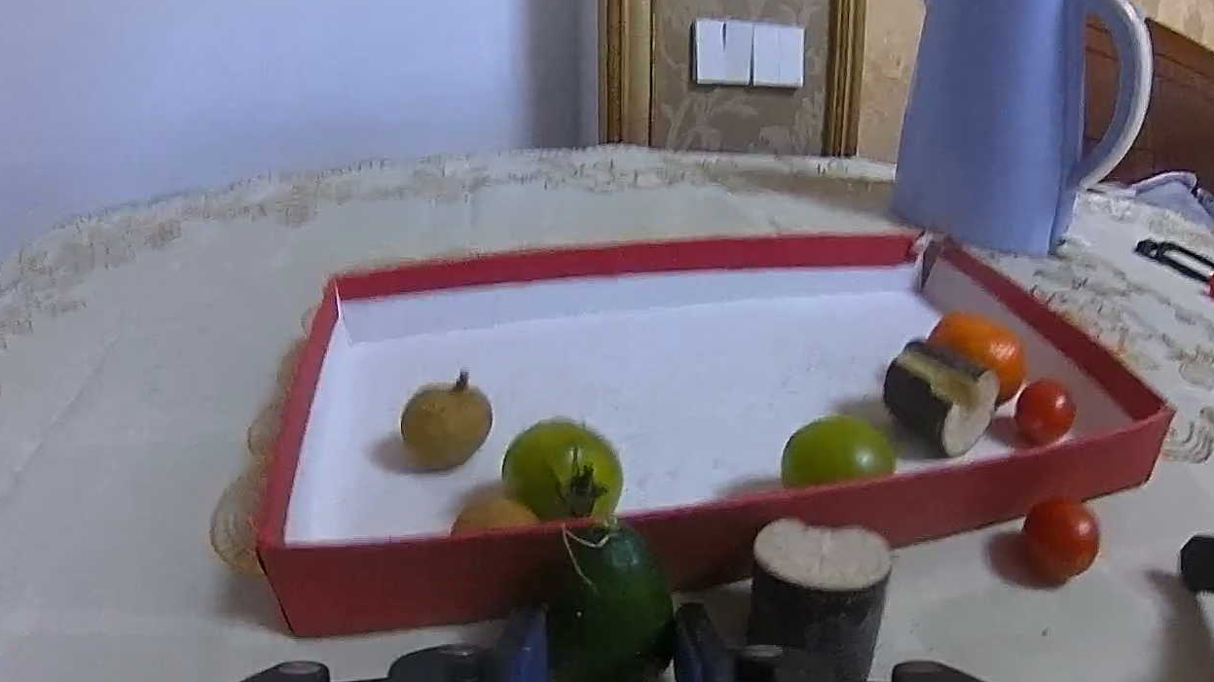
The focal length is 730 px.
Prompt: If I put my fingers on the left side of the dark cut stub, from the camera's view, are they between the dark cut stub and the brown longan?
A: no
B: yes
Response: B

Prompt: If you rotated the image a half turn, which side of the brown longan would the dark cut stub be on, right or left?
A: right
B: left
Response: B

Prompt: Compared with the dark cut stub, does the brown longan have more room between it and the photo's bottom edge?
A: no
B: yes
Response: B

Prompt: Taking the top-left corner as the origin, which would have the minimum y pixel coordinate, the dark cut stub or the brown longan?
A: the brown longan
B: the dark cut stub
Response: A

